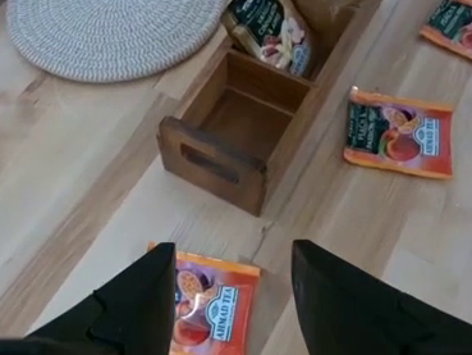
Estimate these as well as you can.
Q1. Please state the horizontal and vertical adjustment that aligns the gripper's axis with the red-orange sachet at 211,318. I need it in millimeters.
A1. 2 millimeters to the left; 105 millimeters down

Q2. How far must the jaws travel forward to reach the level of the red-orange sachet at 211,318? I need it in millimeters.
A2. 115 millimeters

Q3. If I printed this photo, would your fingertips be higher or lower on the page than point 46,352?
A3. higher

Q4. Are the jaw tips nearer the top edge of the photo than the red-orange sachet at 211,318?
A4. yes

